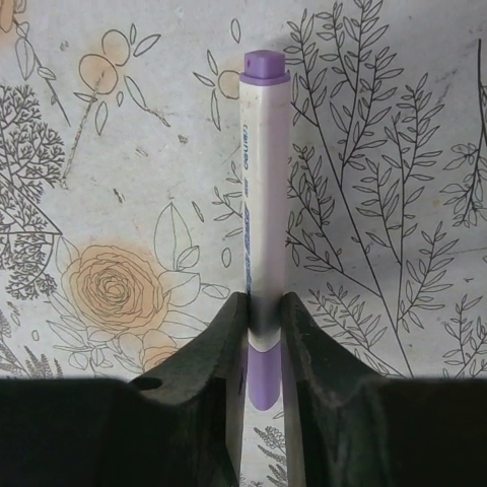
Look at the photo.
Tell me the width of the purple-capped white marker in the real world. A rough figure will do.
Answer:
0.01 m
the depth at the purple-capped white marker? A rough figure will do.
Answer:
0.11 m
